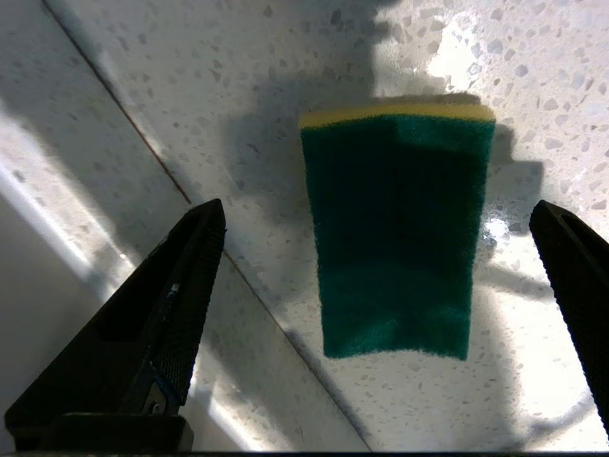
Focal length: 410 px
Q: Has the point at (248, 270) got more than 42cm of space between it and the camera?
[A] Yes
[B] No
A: B
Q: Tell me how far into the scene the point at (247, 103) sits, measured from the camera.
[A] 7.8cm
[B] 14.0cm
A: B
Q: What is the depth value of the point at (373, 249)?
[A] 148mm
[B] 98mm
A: A
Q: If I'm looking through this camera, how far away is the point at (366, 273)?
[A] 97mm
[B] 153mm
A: B
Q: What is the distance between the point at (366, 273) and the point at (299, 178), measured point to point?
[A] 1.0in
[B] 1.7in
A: B
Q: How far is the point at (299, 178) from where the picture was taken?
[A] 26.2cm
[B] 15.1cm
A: B
